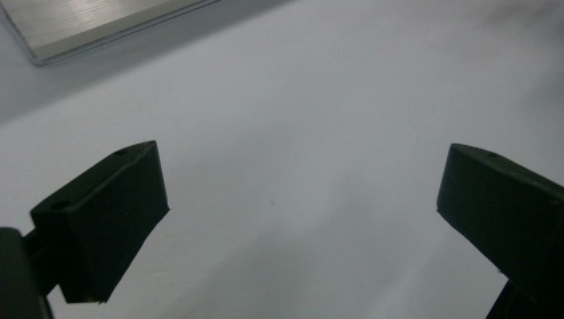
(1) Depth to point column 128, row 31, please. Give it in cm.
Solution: 23.8 cm.
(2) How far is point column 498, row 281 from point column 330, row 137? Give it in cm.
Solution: 11.1 cm.
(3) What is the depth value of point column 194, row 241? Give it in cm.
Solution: 14.1 cm.
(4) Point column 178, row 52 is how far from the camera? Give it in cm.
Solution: 23.1 cm.
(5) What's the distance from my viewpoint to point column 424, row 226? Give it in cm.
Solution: 14.8 cm.
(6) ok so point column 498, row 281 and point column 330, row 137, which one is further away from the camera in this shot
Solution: Point column 330, row 137.
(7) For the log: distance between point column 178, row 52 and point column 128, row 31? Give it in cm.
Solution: 5.0 cm.
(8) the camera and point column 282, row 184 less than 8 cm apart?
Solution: No.
